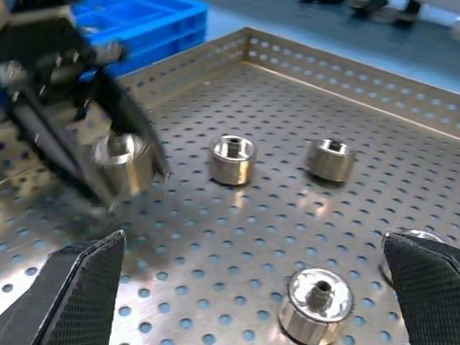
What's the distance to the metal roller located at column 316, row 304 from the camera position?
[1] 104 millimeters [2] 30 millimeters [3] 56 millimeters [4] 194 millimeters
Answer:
4
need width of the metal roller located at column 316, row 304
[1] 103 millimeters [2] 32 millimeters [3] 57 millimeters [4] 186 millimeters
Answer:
2
